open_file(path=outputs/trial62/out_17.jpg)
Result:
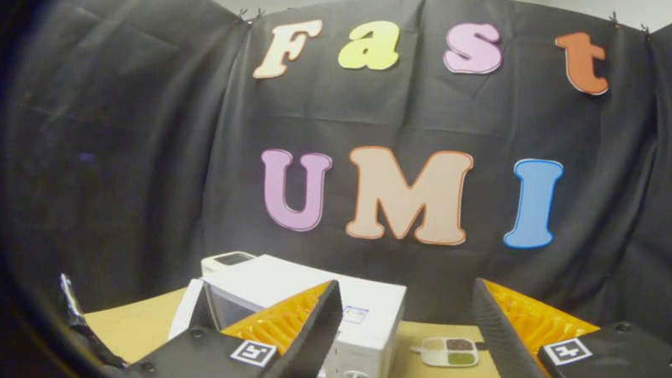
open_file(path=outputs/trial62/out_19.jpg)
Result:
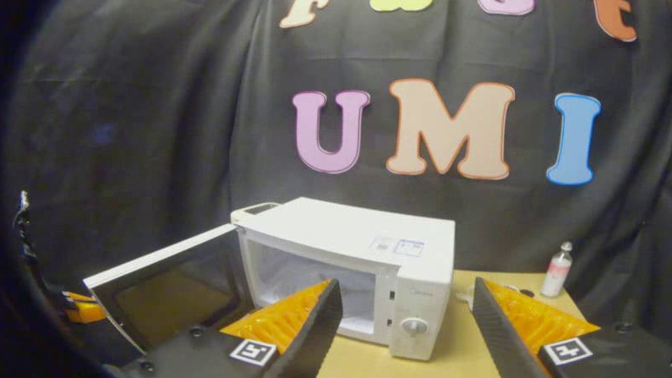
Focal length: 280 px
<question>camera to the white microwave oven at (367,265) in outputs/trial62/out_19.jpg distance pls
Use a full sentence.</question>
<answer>The camera's distance to the white microwave oven at (367,265) in outputs/trial62/out_19.jpg comes out to 424 millimeters.</answer>
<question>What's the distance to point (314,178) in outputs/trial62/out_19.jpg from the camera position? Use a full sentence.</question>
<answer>The z-distance from the camera to point (314,178) in outputs/trial62/out_19.jpg is 914 millimeters.</answer>
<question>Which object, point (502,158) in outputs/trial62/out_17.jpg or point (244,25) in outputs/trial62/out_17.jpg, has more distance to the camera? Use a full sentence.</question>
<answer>Of point (502,158) in outputs/trial62/out_17.jpg and point (244,25) in outputs/trial62/out_17.jpg, the one sitting further away is point (244,25) in outputs/trial62/out_17.jpg.</answer>
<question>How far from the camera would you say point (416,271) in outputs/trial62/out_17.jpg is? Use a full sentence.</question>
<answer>Seen from the camera, point (416,271) in outputs/trial62/out_17.jpg lies at a depth of 813 millimeters.</answer>
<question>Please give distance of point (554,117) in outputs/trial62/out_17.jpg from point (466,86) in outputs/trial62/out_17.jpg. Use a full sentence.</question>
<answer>The distance from point (554,117) in outputs/trial62/out_17.jpg to point (466,86) in outputs/trial62/out_17.jpg is 322 millimeters.</answer>
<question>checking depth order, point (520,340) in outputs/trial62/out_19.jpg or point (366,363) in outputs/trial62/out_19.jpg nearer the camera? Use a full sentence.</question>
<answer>The nearer to the camera, of point (520,340) in outputs/trial62/out_19.jpg and point (366,363) in outputs/trial62/out_19.jpg, is point (520,340) in outputs/trial62/out_19.jpg.</answer>
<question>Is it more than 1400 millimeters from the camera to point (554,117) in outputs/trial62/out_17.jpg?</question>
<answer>no</answer>
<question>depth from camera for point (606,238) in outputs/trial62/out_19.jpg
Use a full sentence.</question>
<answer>Point (606,238) in outputs/trial62/out_19.jpg has a depth from the camera of 574 millimeters.</answer>
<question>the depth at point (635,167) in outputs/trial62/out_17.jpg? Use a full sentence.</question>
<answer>Point (635,167) in outputs/trial62/out_17.jpg is at a depth of 487 millimeters.</answer>
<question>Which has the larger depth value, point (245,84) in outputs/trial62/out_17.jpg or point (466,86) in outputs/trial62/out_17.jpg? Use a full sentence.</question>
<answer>Between point (245,84) in outputs/trial62/out_17.jpg and point (466,86) in outputs/trial62/out_17.jpg, the one lying at greater depth is point (245,84) in outputs/trial62/out_17.jpg.</answer>
